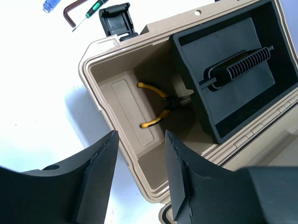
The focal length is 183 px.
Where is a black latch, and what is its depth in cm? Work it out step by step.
Position in the image: (116, 19)
Edge pixels: (103, 27), (131, 19)
Apparent size = sqrt((131 - 103)**2 + (27 - 19)**2) = 29 px
Real size ~ 4.9 cm
Distance = focal length * real size / apparent size = 183 * 4.9 / 29 = 30.9 cm
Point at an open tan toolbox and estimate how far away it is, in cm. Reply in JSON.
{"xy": [123, 105], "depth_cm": 42.9}
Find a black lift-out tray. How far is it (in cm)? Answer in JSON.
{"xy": [242, 100], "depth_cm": 40.4}
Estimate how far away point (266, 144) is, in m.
0.34
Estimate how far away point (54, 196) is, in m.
0.05
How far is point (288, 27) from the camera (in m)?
0.40
